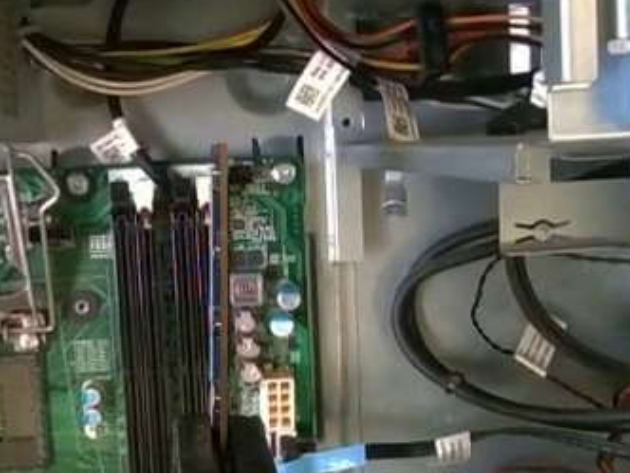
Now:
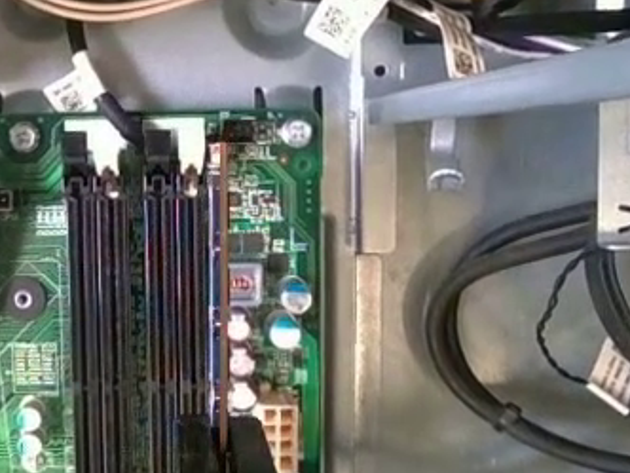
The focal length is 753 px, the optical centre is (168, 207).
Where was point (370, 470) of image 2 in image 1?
[353, 428]
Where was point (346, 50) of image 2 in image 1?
[317, 115]
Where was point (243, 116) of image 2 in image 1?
[244, 162]
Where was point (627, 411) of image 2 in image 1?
[545, 374]
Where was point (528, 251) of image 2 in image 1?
[464, 256]
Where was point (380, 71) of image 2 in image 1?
[346, 122]
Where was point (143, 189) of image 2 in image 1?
[170, 220]
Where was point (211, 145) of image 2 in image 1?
[218, 182]
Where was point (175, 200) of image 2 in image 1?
[195, 228]
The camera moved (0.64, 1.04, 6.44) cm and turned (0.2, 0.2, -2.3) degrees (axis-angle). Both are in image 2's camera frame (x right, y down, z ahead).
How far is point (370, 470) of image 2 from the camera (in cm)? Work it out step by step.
In image 1: (353, 428)
Lens distortion: small
With the camera's turn undone = (353, 428) rotated by (-0.2, -0.2, 2.3) degrees = (341, 438)
Shift in y = 438 - 470 = -32 px
Pixels from centre = 438 - 207 = 231 px
Depth = (focal length * move down - pixels from centre * move ahead) / shift = (753 * 1.04 - 231 * 6.44) / (-32) = (783.12 - 1487.64) / (-32) = -704.52 / (-32) = 22.0 cm
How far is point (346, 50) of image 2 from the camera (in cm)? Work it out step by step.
In image 1: (317, 115)
Lens distortion: small
With the camera's turn undone = (317, 115) rotated by (-0.2, -0.2, 2.3) degrees = (318, 124)
Shift in y = 124 - 50 = 74 px
Pixels from centre = 124 - 207 = -83 px
Depth = (focal length * move down - pixels from centre * move ahead) / shift = (753 * 1.04 - (-83) * 6.44) / 74 = (783.12 - (-534.52)) / 74 = 1317.64 / 74 = 17.8 cm
